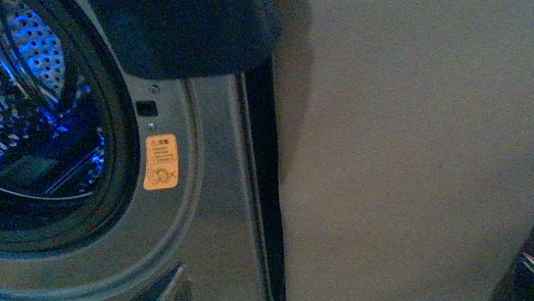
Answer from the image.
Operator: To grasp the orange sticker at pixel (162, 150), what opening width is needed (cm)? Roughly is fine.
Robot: 3 cm.
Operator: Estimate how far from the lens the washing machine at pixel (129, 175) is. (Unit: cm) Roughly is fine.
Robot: 42 cm.
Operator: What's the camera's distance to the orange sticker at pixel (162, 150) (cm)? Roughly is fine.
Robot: 40 cm.
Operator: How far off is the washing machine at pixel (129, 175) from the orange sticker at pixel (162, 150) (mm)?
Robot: 54 mm.
